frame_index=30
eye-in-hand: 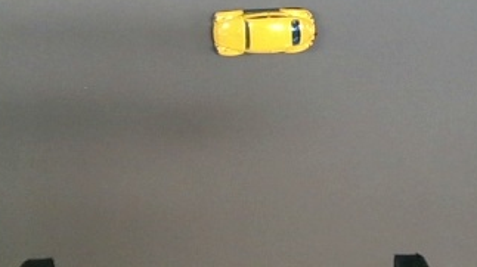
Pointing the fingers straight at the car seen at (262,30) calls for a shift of one centimetre to the right and four centimetres up.
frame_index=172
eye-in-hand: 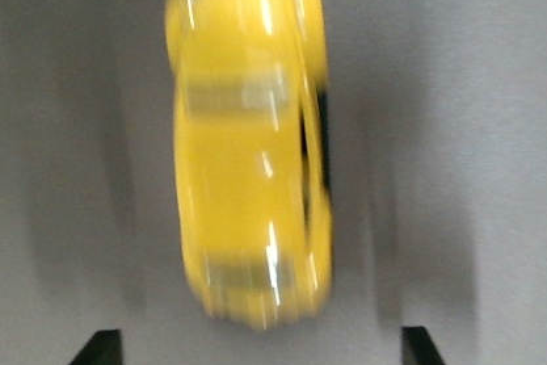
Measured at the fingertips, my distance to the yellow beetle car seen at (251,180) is six centimetres.
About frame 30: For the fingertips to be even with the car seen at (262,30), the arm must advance forty-two centimetres.
